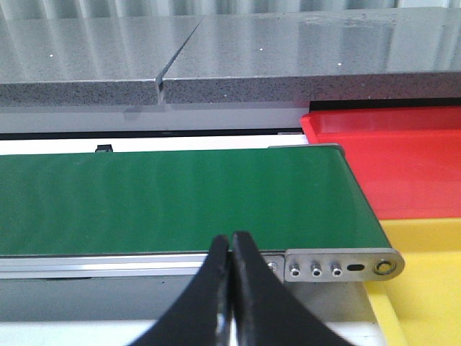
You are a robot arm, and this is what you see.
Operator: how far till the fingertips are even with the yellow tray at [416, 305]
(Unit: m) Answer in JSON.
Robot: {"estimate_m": 0.131}
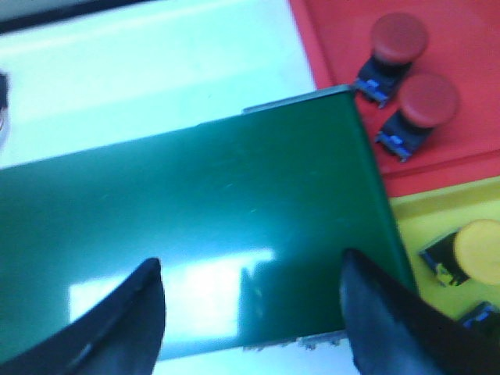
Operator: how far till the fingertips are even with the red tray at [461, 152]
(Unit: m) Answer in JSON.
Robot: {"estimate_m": 0.202}
